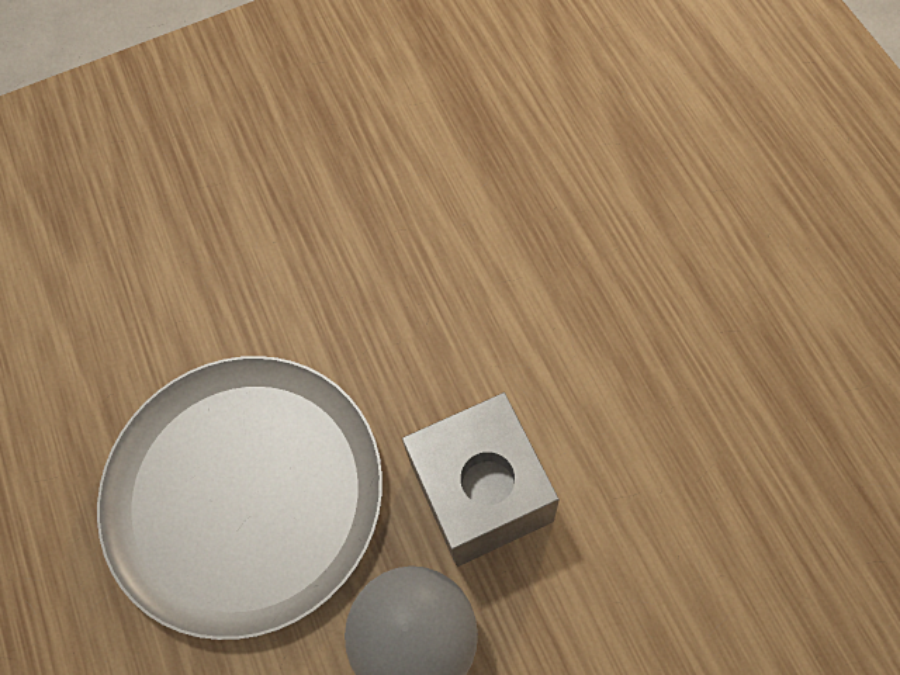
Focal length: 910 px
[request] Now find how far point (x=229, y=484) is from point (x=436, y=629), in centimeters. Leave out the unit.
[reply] 16
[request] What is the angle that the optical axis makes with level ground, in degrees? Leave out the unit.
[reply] 66
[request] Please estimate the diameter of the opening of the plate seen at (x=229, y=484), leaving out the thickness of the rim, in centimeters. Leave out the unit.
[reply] 16
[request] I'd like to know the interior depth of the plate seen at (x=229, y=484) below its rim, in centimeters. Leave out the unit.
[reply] 1
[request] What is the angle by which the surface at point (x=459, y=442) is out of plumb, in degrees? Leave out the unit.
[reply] 90
